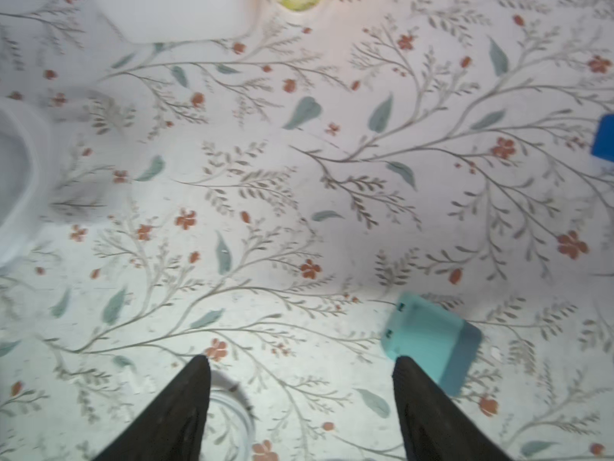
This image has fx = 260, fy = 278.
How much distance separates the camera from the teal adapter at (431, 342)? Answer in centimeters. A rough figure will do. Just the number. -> 16
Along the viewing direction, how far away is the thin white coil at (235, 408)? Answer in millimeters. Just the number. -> 186
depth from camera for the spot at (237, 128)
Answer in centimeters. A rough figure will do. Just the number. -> 21
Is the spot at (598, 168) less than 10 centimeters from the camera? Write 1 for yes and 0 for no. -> 0
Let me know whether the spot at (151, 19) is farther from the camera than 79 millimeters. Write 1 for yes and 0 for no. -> 1
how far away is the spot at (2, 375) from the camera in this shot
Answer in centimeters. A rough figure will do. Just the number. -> 20
